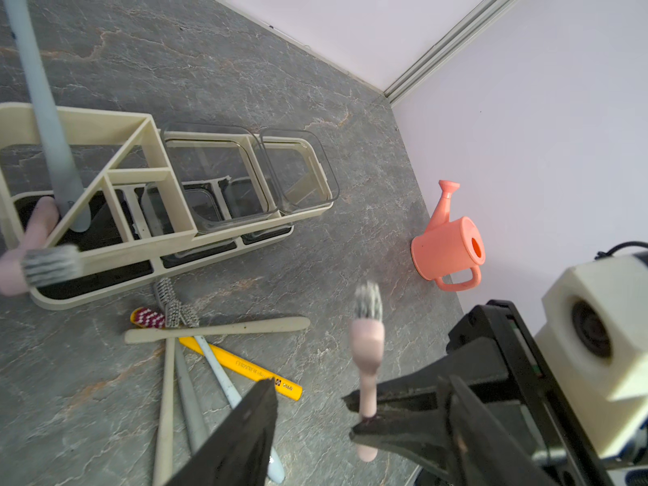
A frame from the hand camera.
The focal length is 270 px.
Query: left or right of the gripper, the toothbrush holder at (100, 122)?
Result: I'm going with left.
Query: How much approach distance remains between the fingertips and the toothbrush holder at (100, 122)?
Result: The toothbrush holder at (100, 122) is 11.2 cm ahead.
